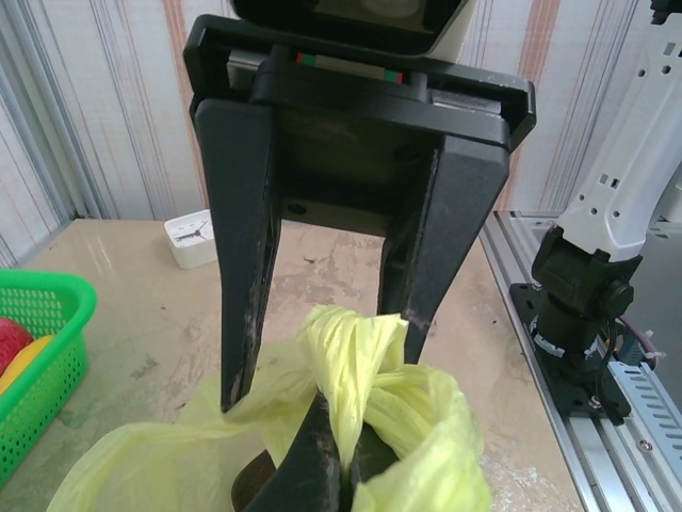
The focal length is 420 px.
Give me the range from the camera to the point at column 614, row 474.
About 36.7 cm
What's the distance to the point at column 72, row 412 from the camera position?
About 42.1 cm
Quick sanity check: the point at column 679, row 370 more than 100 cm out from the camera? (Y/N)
N
